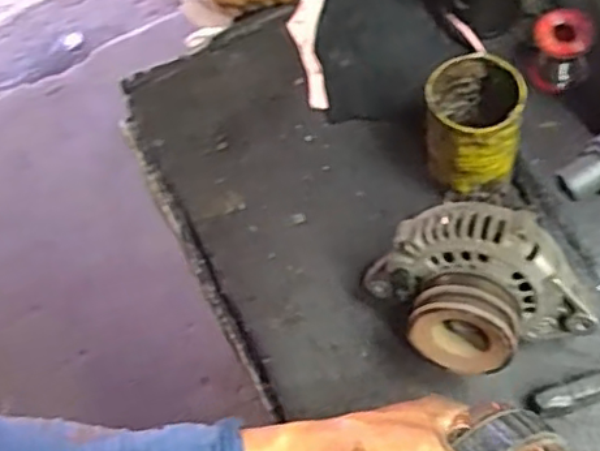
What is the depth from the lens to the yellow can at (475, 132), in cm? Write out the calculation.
Opposite edges: (475, 52), (475, 192)
True size across the view: about 11.9 cm
Apparent size = 192 - 52 = 140 px
Focal length: about 750 px
Distance from the camera = focal length * true size / apparent size = 750 * 11.9 / 140 = 63.8 cm
